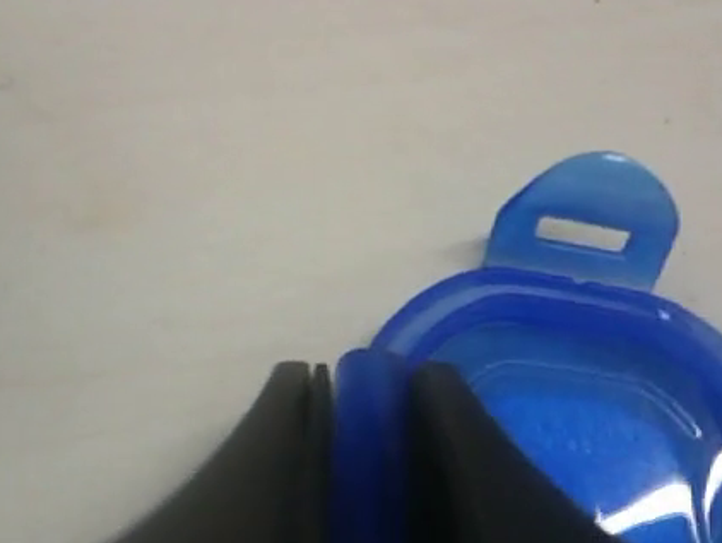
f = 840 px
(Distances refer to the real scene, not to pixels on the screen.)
The straight-line distance between point (368, 300) and point (387, 110) is 4 centimetres.
Point (272, 490) appears at a camera distance of 8 centimetres.
Seen from the camera, point (368, 300) lies at a depth of 15 centimetres.
In the real scene, point (432, 232) and point (526, 406) are separated by 4 centimetres, point to point.
The front-to-back separation from point (526, 406) back to point (387, 110) is 3 centimetres.
The straight-line distance between point (313, 326) and point (134, 233) is 3 centimetres.
